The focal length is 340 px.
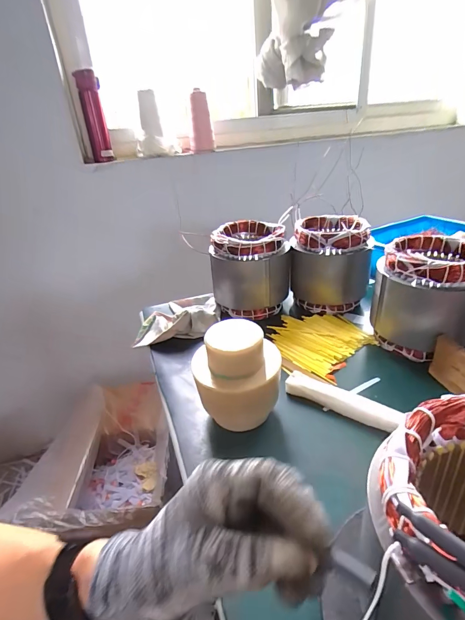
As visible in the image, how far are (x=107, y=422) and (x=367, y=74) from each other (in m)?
1.528

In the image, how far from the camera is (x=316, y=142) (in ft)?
3.680

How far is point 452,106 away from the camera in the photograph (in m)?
1.239

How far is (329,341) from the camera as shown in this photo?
1.904 feet

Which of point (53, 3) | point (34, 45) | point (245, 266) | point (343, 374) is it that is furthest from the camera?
point (34, 45)

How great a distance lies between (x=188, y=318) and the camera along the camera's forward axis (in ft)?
2.018

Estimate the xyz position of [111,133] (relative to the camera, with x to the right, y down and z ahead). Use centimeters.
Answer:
(-34.5, -50.3, 97.7)

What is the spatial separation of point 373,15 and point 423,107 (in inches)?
14.14

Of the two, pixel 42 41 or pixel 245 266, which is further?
pixel 42 41

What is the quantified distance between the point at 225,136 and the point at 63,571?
1122 millimetres

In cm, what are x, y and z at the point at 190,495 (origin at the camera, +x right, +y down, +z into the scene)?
(-2.5, 11.1, 20.4)

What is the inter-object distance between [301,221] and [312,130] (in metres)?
0.676

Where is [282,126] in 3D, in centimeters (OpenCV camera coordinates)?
(16.5, -60.5, 112.9)

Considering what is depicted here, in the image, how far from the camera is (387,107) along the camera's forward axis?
122.2 cm

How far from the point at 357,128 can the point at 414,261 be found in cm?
95.9

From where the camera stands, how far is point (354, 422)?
44.8cm

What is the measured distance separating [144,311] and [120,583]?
58.9 centimetres

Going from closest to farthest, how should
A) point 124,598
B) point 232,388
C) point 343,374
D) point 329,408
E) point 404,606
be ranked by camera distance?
point 124,598, point 404,606, point 232,388, point 329,408, point 343,374

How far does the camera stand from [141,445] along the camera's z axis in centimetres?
105.6

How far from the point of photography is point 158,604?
18.4 centimetres

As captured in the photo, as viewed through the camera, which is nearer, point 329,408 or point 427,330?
point 329,408

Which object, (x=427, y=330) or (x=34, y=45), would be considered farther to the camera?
(x=34, y=45)

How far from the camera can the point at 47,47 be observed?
2.743ft
